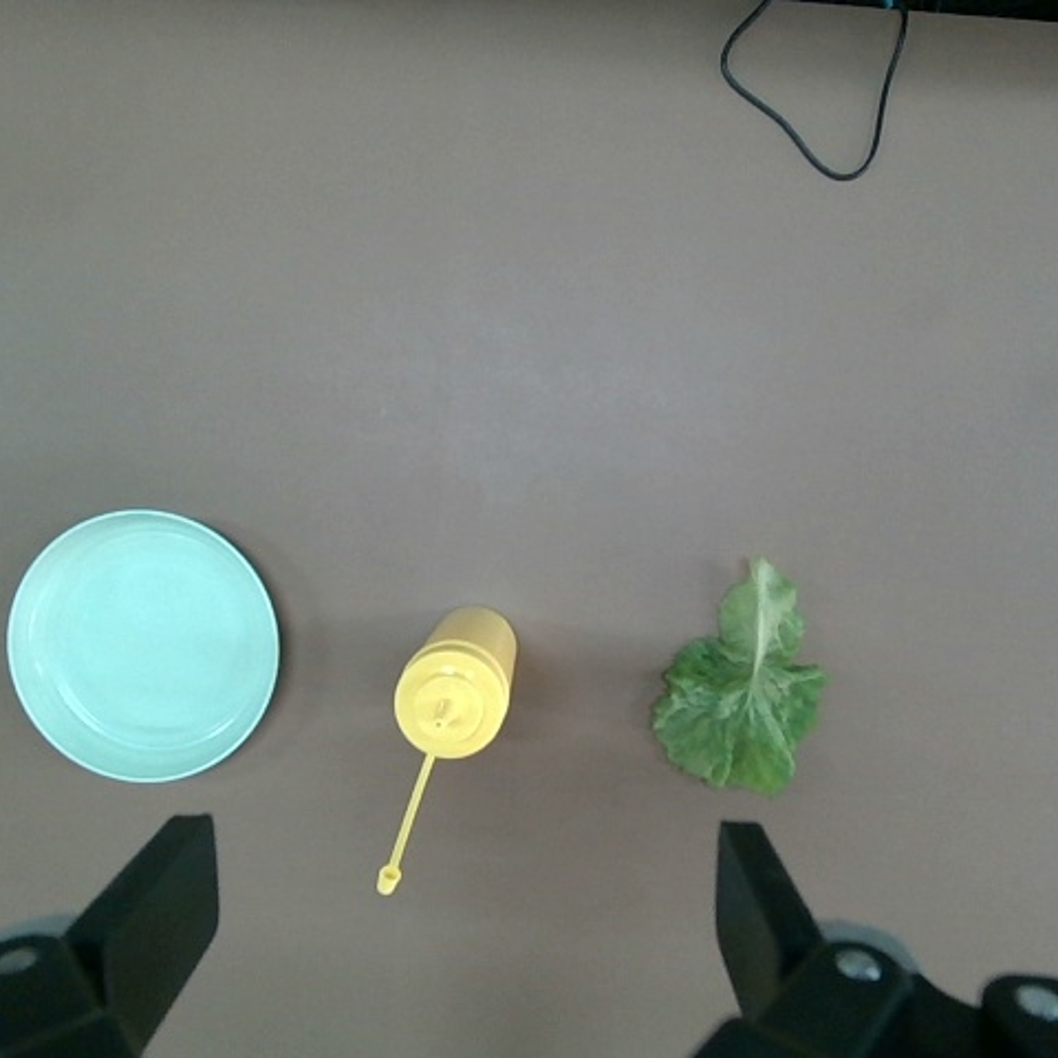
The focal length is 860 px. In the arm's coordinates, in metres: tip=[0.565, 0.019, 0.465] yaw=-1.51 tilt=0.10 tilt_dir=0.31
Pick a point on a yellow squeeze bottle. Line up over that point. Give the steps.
Yellow squeeze bottle: pixel (455, 684)
Going straight down, the gripper lands at: (527, 601)
Error right in the picture ≈ -0.036 m
Error up in the picture ≈ -0.028 m
Picture right, in the arm's axes = (cos(yaw), sin(yaw)) = (cos(-1.51), sin(-1.51)) = (0.061, -0.998)
Picture up, in the arm's axes = (-sin(yaw), cos(yaw)) = (0.998, 0.061)
Move = error right * picture right + error up * picture up = -0.036 * (0.061, -0.998) + (-0.028) * (0.998, 0.061) = (-0.030, 0.034) m
Goal = tip + move = (0.565, 0.019) + (-0.030, 0.034) = (0.535, 0.053) m
Length of the move = sqrt((-0.030)^2 + 0.034^2) = 0.045 m
Lined up already (within 0.02 m)? 0.045 >= 0.02, so no
